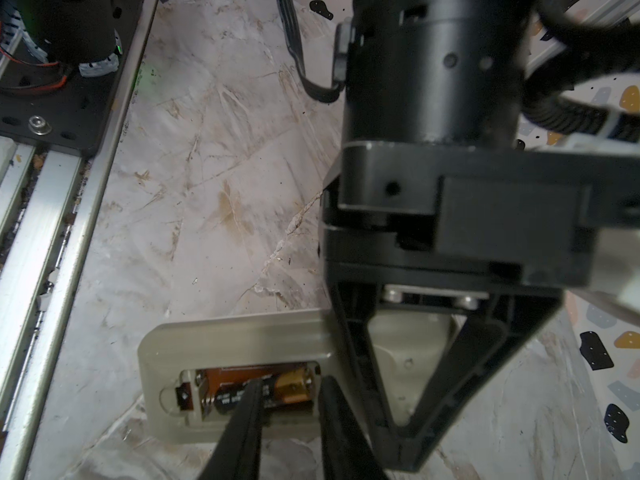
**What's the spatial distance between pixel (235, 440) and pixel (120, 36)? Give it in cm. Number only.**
34.6

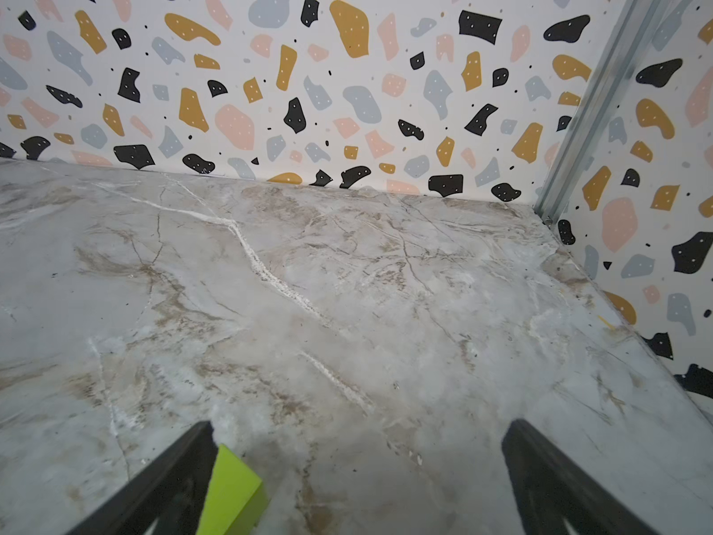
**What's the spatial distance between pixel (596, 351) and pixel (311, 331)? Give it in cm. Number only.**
24.3

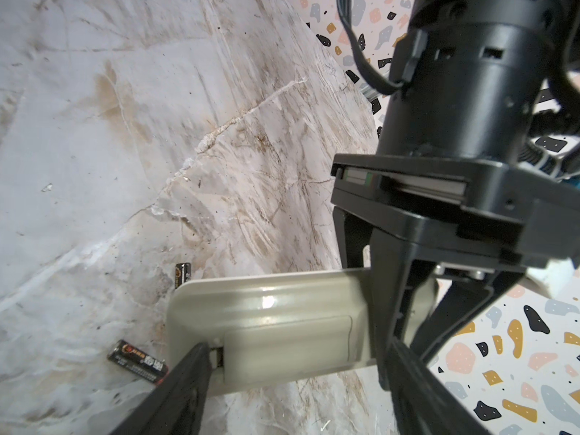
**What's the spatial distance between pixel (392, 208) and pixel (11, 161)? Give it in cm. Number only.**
18.8

